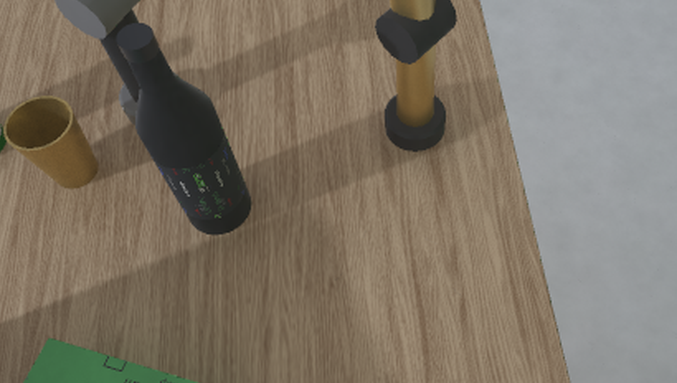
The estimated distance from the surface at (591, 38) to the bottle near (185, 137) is 59.2 inches.
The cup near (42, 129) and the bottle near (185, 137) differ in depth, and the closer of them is the bottle.
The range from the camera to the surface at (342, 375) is 29.4 inches.
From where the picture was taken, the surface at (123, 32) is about 23.7 inches away.
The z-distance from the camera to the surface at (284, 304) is 31.1 inches.
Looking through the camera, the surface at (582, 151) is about 66.5 inches away.
